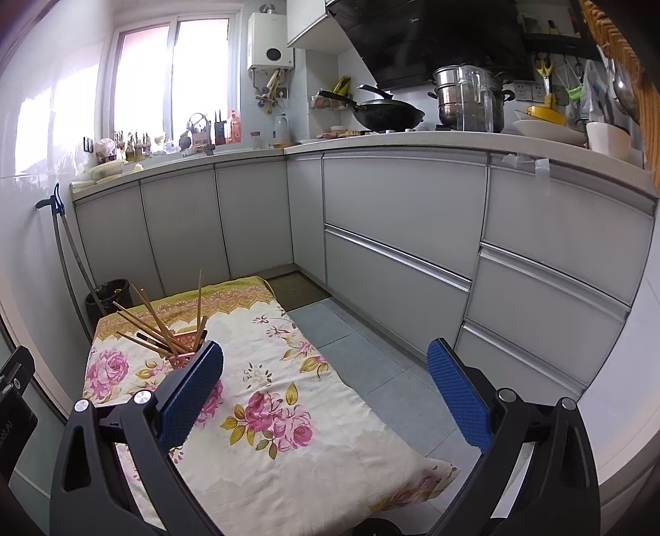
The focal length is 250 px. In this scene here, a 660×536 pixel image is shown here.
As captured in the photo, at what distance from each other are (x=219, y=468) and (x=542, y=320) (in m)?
0.697

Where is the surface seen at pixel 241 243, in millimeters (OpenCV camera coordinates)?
(-462, -162, 1353)

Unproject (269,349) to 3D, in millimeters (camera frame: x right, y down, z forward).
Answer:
(-126, 172, 546)

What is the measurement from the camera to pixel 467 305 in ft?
1.983

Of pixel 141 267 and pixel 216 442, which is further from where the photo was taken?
pixel 141 267

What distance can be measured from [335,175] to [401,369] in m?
0.791

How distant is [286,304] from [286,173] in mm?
724

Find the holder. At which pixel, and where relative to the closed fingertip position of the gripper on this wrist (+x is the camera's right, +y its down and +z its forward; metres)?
[182,357], offset (-0.254, 0.113, 0.251)

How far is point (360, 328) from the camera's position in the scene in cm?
109.5

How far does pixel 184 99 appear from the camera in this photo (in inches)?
53.32

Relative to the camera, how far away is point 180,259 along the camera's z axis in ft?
3.899

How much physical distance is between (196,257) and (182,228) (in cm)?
17.8

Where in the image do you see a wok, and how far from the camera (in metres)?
(390, 114), 0.888 metres

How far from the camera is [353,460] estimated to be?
296 mm

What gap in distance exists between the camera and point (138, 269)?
3.492 feet

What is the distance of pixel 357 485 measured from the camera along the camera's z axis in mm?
257

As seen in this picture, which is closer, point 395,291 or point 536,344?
point 536,344

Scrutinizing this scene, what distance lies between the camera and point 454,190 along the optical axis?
557 millimetres

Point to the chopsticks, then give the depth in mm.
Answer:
(162, 329), 398 mm

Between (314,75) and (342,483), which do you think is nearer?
(342,483)
